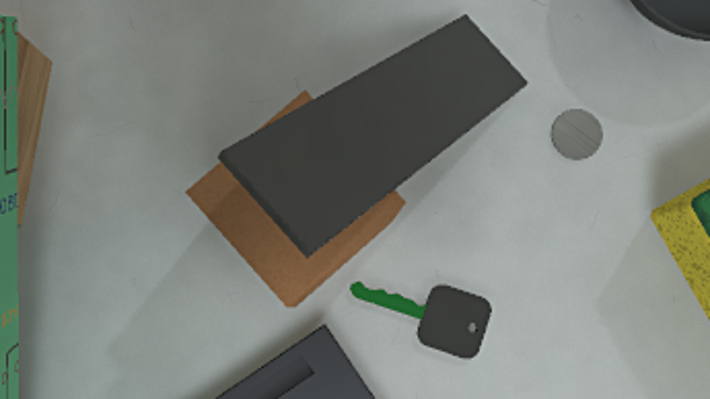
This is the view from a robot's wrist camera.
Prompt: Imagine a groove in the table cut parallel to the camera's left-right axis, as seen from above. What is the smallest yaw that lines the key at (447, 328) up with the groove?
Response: Roughly 19 deg

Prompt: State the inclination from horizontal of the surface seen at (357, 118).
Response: Roughly 34 deg

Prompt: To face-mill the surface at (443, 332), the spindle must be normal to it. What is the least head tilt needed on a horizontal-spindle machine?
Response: Roughly 90 deg

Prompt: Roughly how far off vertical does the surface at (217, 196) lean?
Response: Roughly 90 deg

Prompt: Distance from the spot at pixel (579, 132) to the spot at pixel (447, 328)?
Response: Roughly 10.3 cm

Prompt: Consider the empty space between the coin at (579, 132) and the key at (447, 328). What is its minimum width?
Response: Roughly 7.2 cm

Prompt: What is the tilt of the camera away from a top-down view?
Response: Roughly 9 deg

